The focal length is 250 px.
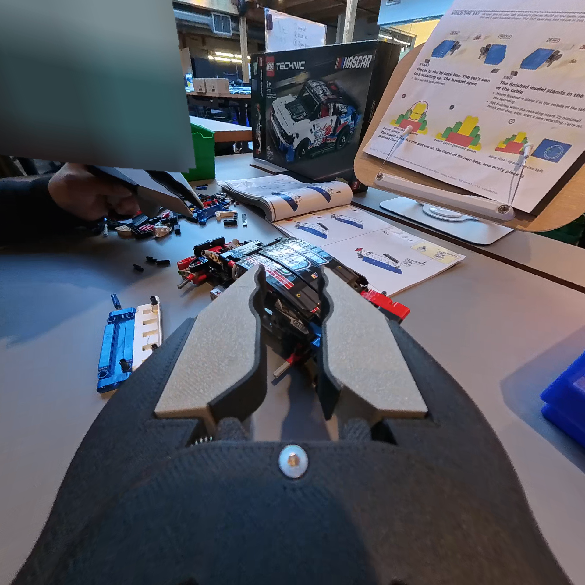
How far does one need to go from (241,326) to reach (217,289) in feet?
0.61

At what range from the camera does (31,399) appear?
0.18 m

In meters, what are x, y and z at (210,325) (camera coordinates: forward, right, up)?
(0.090, -0.030, -0.012)

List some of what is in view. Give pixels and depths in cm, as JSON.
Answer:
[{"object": "panel", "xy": [129, 338], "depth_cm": 22.2}, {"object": "printed sheet", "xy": [494, 104], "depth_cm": 35.6}]

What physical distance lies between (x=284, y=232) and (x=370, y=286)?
179 mm

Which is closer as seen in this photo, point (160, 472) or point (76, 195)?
point (160, 472)

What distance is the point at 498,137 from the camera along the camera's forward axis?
0.35 meters

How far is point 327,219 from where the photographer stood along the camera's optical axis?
45.4 centimetres

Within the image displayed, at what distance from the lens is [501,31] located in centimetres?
35.5

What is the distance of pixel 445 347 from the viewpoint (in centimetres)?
23.9

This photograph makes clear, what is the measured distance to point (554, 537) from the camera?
0.14 metres

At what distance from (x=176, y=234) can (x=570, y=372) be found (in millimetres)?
458

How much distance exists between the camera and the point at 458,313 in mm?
278

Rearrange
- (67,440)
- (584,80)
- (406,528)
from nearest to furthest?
(406,528), (67,440), (584,80)

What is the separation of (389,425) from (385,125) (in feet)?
1.74

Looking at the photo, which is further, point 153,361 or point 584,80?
point 584,80

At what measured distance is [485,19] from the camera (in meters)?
0.37

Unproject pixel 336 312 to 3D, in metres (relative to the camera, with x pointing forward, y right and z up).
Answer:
(0.098, 0.017, -0.008)
